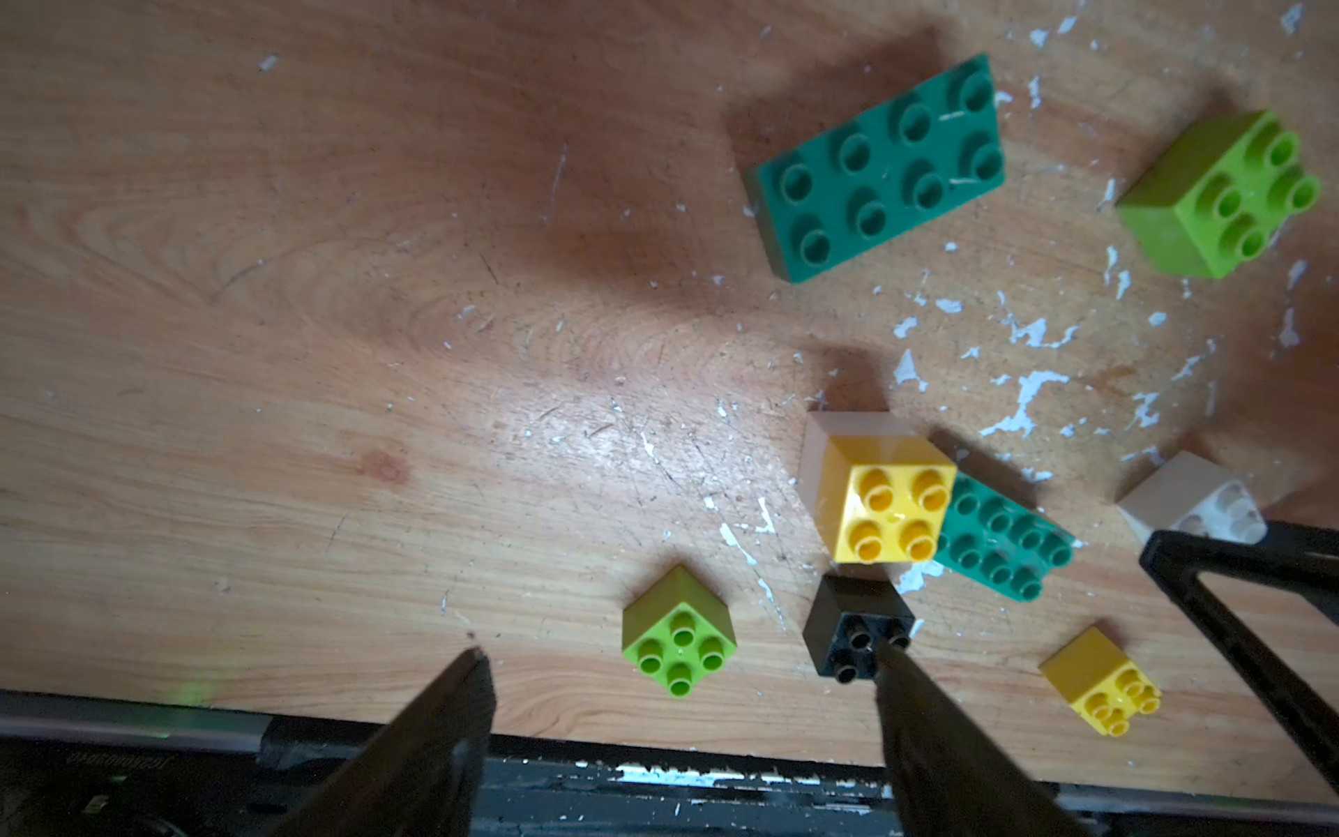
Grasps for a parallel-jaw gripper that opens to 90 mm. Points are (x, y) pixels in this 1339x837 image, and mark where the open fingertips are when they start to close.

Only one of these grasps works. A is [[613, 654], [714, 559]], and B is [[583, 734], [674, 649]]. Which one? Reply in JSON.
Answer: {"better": "A", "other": "finger_hits_object"}

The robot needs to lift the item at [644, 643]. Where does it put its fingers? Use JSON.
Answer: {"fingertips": [[599, 618], [751, 621]]}

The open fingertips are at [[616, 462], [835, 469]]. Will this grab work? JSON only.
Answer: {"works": false, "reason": "finger_hits_object"}

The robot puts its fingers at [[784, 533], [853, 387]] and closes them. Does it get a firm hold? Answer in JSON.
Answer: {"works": true}

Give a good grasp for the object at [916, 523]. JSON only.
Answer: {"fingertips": [[813, 541], [923, 406]]}

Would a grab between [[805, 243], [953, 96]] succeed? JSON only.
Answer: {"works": false, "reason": "too_narrow"}

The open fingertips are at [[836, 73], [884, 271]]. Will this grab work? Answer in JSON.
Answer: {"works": true}

